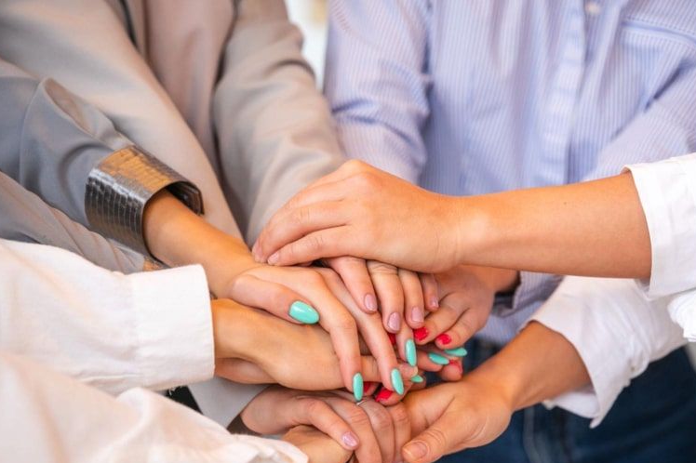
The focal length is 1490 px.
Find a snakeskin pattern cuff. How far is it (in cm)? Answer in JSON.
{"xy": [131, 193], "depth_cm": 124.2}
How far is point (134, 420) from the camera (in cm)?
104.4
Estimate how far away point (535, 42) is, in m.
1.45
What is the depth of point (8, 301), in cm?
108.7
